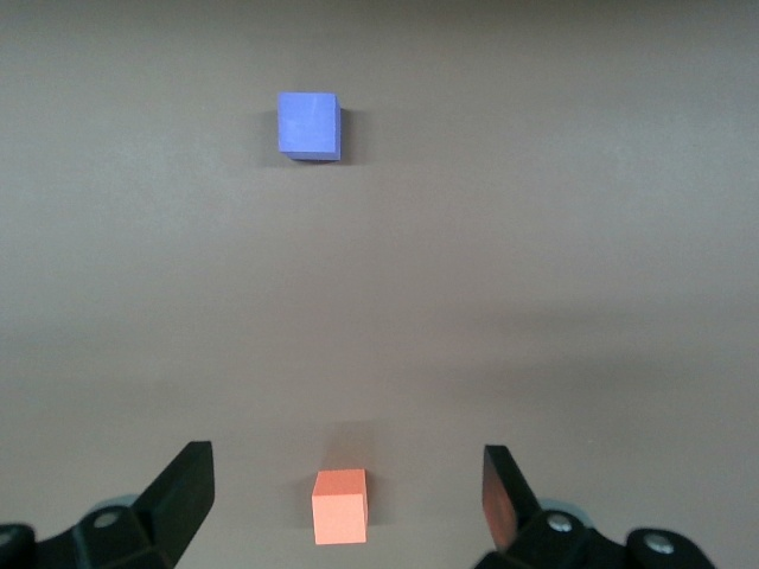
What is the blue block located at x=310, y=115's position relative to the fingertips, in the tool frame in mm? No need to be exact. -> 61 mm to the left, 199 mm up and 335 mm forward.
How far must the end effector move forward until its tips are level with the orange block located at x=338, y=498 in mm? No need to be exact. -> Still 352 mm.
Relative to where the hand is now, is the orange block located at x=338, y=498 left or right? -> It's left for the orange block located at x=338, y=498.
